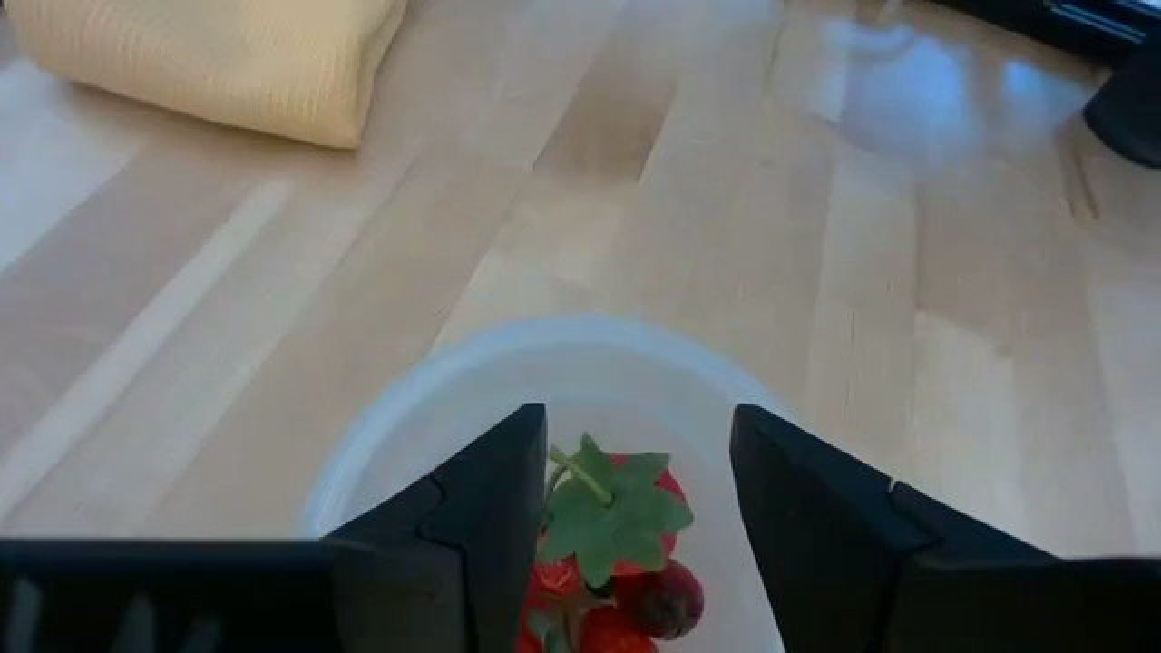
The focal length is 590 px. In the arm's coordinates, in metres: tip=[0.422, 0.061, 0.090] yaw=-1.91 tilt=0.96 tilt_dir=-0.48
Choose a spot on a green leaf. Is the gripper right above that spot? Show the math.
Green leaf: pixel (608, 517)
Where the gripper would land: (603, 490)
Gap right in the image ~ 0.002 m
Gap up in the image ~ -0.006 m
Image right, in the arm's axes = (cos(yaw), sin(yaw)) = (cos(-1.91), sin(-1.91)) = (-0.333, -0.943)
Image up, in the arm's axes = (-sin(yaw), cos(yaw)) = (0.943, -0.333)
Move = gap right * image right + gap up * image up = 0.002 * (-0.333, -0.943) + (-0.006) * (0.943, -0.333) = (-0.006, 0.000) m
Goal = tip + move = (0.422, 0.061) + (-0.006, 0.000) = (0.416, 0.061) m
Distance to move = sqrt((-0.006)**2 + 0.000**2) = 0.006 m
Lined up (within 0.02 m)? 0.006 < 0.02, so yes
